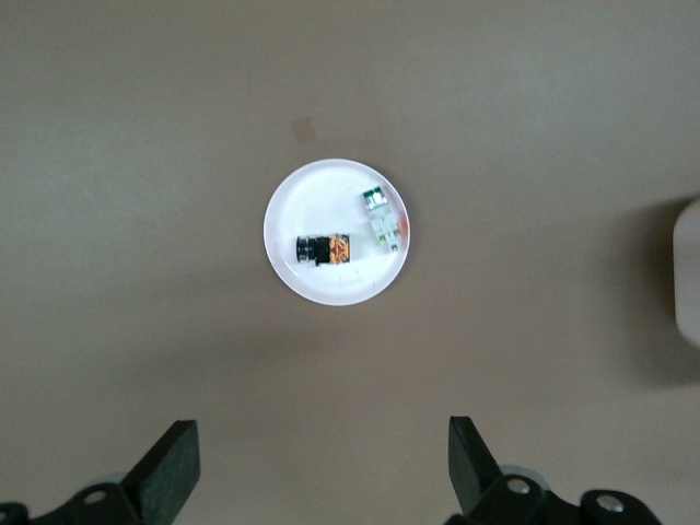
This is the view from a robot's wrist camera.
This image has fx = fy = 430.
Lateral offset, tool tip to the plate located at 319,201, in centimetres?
Maybe 3.3 cm left.
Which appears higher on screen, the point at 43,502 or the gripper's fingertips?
In the picture, the gripper's fingertips appear higher than the point at 43,502.
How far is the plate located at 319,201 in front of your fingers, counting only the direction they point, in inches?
Approximately 15.4 in.
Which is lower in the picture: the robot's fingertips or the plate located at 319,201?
The robot's fingertips are lower in the picture.
